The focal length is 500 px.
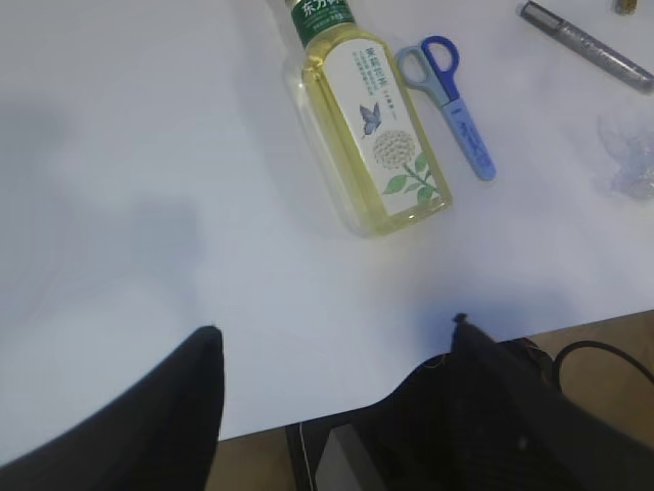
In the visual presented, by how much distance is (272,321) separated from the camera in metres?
0.37

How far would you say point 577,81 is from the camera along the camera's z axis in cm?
41.9

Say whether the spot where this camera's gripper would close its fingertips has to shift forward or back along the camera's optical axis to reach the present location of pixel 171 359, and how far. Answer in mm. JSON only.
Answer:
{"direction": "back", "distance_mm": 21}

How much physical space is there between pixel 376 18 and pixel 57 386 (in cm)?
36.0

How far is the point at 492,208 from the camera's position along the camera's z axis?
1.306 ft

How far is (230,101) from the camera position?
1.259 ft

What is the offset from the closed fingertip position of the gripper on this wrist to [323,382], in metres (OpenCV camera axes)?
(-0.005, 0.080, 0.248)

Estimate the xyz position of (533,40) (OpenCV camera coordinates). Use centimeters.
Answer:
(17.0, -15.5, 41.8)

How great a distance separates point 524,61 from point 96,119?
0.34 meters

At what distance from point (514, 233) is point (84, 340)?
328mm

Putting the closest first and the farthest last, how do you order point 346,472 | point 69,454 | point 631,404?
point 69,454 → point 346,472 → point 631,404

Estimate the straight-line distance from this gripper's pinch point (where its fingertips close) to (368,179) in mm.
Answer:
220

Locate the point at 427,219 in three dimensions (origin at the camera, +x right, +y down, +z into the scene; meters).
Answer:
(0.078, -0.007, 0.391)

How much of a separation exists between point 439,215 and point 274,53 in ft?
0.59

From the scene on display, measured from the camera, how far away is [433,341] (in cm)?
38.1

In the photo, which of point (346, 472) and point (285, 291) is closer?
point (285, 291)

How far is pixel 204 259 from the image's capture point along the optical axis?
0.37m

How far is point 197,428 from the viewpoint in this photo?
100 millimetres

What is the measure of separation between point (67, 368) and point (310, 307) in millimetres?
172

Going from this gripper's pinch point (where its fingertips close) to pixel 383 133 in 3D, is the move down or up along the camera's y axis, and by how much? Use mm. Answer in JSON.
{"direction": "up", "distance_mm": 94}

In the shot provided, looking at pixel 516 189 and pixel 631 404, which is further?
pixel 631 404

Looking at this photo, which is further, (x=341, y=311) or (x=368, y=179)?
(x=341, y=311)

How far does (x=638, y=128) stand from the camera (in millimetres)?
421

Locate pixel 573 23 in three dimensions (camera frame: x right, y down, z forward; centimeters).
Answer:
(20.6, -17.2, 42.5)

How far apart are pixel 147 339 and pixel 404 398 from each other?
0.19 metres

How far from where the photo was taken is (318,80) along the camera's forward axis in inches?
13.37

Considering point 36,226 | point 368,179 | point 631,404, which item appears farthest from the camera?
point 631,404
